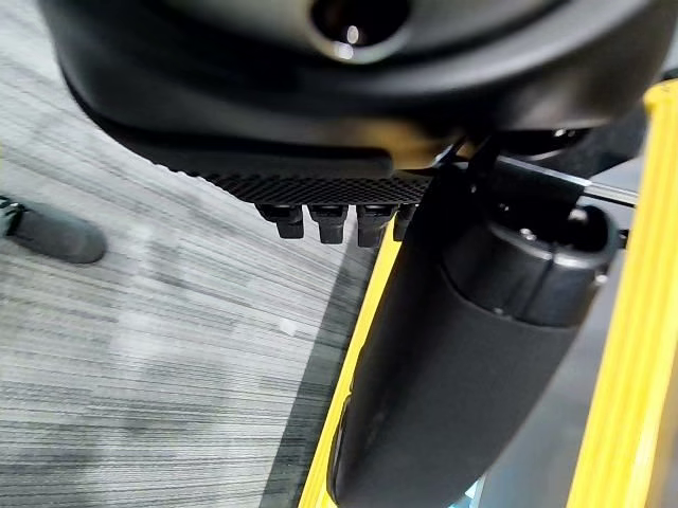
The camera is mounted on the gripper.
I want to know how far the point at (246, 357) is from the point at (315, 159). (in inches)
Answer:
26.5 in
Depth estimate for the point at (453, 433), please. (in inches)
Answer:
2.9 in
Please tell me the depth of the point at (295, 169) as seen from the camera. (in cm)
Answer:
7.0 cm
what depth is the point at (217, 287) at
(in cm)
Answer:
62.0 cm
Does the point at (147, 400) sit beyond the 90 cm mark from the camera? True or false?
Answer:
false
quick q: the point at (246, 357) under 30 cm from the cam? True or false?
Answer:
false
